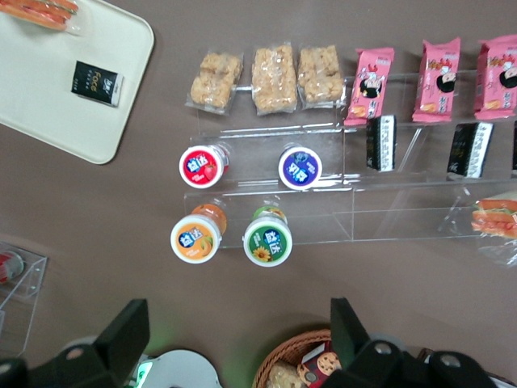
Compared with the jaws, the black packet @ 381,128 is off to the right.
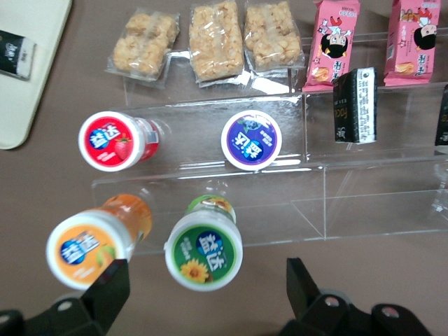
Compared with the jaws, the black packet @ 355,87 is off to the right.
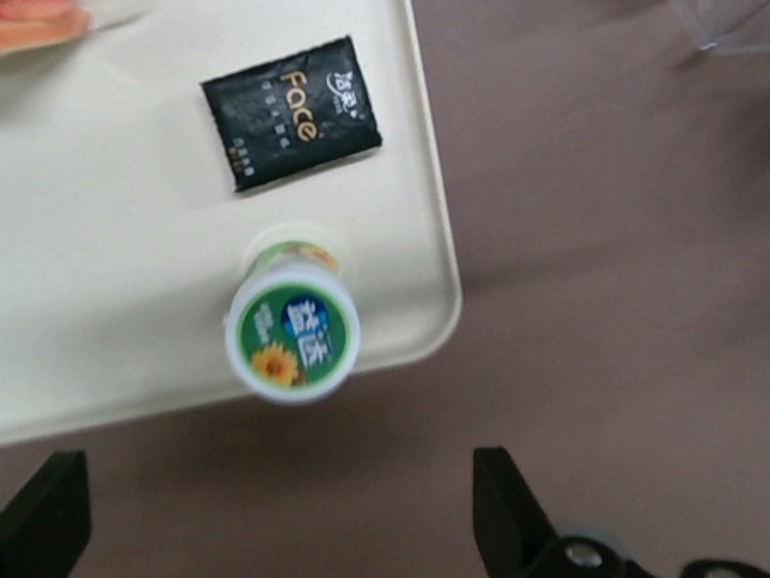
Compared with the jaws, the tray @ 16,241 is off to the left.
